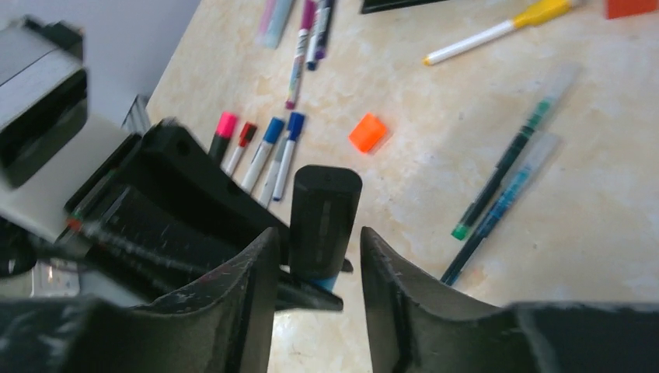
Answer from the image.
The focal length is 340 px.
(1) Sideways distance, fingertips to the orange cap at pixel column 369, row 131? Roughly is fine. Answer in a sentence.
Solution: The lateral shift required before the jaws line up with the orange cap at pixel column 369, row 131 is 4 centimetres to the right.
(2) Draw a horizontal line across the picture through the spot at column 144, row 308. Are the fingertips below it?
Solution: No.
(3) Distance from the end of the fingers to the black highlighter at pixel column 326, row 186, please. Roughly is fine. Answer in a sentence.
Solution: From the fingertips, the distance to the black highlighter comes to 3 centimetres.
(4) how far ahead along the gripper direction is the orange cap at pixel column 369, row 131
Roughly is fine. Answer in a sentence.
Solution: Projected onto the approach axis, the distance from the fingertips to the orange cap at pixel column 369, row 131 comes to 16 centimetres.
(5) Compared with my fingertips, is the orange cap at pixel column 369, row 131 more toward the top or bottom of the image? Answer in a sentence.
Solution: The orange cap at pixel column 369, row 131 is nearer the top of the image than the fingertips.
